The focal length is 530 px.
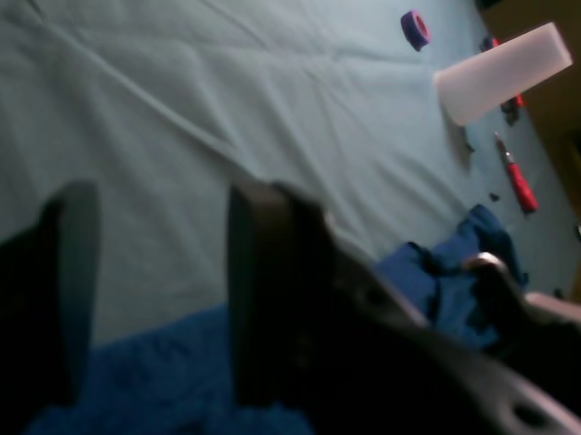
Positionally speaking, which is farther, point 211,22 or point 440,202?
point 440,202

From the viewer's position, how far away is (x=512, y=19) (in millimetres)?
3324

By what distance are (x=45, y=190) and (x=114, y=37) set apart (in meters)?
0.112

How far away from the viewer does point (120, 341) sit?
0.693 feet

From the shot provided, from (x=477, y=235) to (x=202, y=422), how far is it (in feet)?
1.539

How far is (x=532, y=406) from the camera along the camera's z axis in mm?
69

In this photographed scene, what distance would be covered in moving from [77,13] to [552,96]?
3.178 metres

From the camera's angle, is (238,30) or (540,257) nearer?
(238,30)

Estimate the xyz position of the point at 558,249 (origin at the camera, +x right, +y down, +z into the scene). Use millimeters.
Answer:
(449, 59, 1035)

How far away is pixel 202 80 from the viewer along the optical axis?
1.105 ft

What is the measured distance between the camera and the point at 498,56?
773 mm

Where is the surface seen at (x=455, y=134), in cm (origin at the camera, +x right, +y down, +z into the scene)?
(21.0, -10.8, 77.7)

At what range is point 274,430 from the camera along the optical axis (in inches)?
9.74

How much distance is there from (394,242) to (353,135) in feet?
0.337

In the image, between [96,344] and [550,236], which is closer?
[96,344]

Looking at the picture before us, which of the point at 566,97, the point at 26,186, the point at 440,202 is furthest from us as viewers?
the point at 566,97

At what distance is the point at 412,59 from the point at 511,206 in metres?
0.286

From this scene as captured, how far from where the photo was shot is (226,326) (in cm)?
26.5

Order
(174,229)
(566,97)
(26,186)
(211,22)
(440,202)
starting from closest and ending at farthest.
(26,186) < (174,229) < (211,22) < (440,202) < (566,97)

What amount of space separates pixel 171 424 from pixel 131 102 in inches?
6.40

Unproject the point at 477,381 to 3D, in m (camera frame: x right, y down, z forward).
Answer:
(0.022, 0.020, 0.070)

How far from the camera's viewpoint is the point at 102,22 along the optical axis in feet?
0.905

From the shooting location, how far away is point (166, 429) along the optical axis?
210 mm
